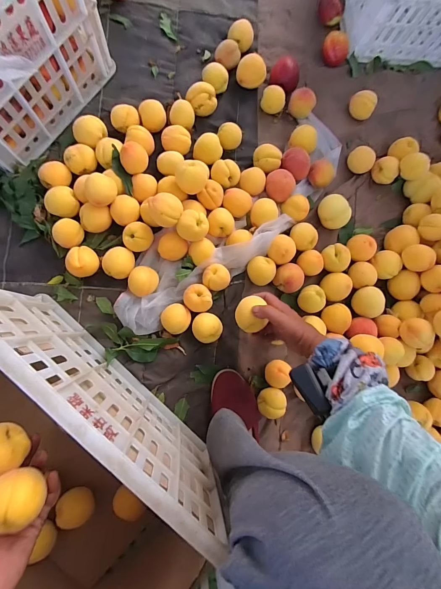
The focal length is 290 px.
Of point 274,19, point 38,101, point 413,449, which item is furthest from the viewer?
point 274,19

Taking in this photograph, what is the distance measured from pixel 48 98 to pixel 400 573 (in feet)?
2.55

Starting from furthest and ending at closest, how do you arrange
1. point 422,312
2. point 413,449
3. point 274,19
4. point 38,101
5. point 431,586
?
point 274,19 > point 422,312 > point 38,101 > point 413,449 > point 431,586

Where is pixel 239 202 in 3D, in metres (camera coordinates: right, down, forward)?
(0.039, -0.193, 0.610)

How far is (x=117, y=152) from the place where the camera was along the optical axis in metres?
0.57

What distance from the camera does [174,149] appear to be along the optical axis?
1.988 ft

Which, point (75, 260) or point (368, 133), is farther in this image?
point (368, 133)

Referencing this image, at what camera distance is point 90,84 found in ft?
2.01

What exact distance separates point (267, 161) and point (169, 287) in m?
0.34

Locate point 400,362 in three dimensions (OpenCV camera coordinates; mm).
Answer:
(382, 145, 615)

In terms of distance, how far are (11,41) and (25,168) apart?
0.676 ft

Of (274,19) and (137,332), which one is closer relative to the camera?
(137,332)

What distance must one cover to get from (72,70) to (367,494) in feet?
2.55

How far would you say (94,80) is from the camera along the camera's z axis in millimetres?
616

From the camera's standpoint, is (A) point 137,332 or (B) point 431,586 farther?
(A) point 137,332

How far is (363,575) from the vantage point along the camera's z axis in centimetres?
15.2

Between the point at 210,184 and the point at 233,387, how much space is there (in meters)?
0.41

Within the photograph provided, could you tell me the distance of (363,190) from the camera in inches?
27.64

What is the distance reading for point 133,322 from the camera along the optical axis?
57.4 cm

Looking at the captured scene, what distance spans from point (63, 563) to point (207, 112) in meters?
0.91

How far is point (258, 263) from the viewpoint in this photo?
60.4 cm

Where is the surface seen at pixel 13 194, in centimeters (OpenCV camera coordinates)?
(-40.9, -19.8, 57.3)

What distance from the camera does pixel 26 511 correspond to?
0.30m
